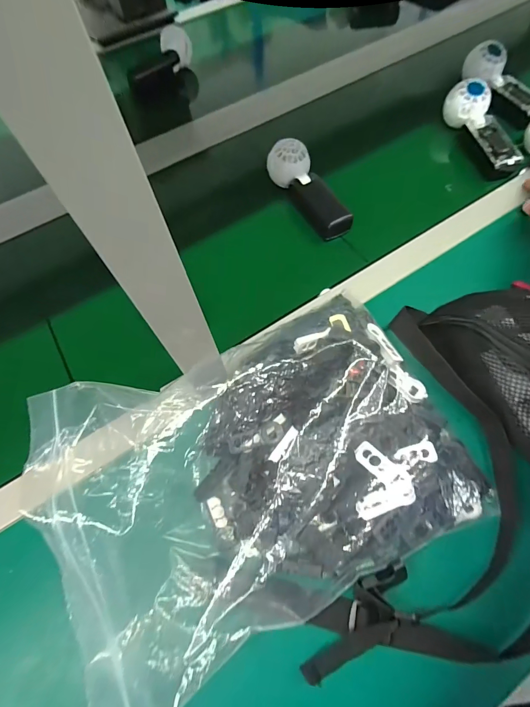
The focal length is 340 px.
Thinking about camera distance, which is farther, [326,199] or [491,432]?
[326,199]

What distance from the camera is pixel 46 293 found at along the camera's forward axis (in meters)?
1.003

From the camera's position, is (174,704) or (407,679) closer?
(174,704)

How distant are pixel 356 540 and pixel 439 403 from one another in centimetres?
16.9

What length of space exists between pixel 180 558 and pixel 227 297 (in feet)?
1.154

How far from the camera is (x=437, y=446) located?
0.331 m

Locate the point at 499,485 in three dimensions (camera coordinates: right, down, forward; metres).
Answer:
(0.220, 0.124, 0.320)

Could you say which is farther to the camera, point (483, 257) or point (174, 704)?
point (483, 257)

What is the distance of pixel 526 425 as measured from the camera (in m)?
0.303

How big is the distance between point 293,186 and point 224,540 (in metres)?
0.460

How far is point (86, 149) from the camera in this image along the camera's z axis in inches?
5.38

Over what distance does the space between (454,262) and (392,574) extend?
375 mm

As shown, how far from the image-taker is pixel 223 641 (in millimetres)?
269

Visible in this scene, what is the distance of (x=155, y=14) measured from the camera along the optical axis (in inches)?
30.54

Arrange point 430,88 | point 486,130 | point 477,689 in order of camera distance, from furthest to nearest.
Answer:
point 430,88 → point 486,130 → point 477,689

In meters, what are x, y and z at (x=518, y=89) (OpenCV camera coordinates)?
(0.420, -0.437, 0.564)

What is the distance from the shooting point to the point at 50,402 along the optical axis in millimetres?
305

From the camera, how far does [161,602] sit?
295mm

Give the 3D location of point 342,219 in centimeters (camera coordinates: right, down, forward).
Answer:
(10.7, -18.4, 46.9)

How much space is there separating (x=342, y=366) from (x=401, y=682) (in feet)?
0.906

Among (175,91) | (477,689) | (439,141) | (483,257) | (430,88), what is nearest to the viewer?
(477,689)

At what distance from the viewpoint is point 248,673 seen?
304mm

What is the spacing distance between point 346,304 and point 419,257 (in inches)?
5.57
